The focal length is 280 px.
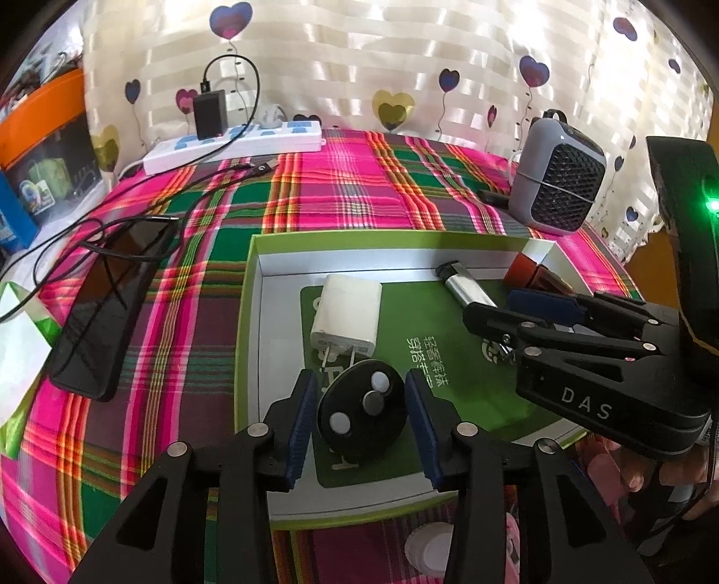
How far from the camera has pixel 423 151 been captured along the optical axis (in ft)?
1.201

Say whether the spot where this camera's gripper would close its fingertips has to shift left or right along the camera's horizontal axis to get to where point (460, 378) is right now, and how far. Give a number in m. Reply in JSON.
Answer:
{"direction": "right", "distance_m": 0.058}

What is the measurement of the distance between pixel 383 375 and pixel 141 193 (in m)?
0.340

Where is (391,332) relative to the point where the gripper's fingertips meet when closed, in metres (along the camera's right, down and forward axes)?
(0.019, -0.019, 0.028)

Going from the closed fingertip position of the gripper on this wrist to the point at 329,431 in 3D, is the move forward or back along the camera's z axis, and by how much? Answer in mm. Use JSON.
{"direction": "back", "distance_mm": 28}

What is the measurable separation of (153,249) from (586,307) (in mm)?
302

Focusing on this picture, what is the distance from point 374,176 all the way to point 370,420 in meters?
0.260

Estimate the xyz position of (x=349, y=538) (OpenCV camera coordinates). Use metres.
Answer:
(-0.004, 0.103, 0.090)

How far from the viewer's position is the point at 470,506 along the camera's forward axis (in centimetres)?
4.6

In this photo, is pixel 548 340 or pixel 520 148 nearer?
pixel 548 340

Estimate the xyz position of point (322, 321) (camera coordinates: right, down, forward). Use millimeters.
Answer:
(-18, 8, 135)

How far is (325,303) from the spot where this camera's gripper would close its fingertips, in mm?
41

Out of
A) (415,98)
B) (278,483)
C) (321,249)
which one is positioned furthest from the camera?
(415,98)

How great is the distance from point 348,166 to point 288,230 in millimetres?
142

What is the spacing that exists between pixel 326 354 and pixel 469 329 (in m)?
0.081

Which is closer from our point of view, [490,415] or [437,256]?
[490,415]

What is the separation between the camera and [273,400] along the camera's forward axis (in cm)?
12.6

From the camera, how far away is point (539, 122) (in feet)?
0.611

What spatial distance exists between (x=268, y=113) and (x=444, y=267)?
315 millimetres

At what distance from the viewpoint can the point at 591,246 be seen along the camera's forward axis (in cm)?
28.5

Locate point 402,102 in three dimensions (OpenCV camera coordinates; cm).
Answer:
(7.1, -32.9, 35.6)

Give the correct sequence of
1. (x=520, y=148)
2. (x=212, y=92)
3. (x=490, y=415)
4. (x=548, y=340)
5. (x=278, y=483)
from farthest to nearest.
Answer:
(x=520, y=148) > (x=212, y=92) > (x=490, y=415) > (x=548, y=340) > (x=278, y=483)

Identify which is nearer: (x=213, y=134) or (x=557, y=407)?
(x=557, y=407)

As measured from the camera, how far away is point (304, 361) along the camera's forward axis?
0.141 meters

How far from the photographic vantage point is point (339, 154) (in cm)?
31.4

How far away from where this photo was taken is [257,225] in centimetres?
20.5

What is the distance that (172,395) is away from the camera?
4.66 inches
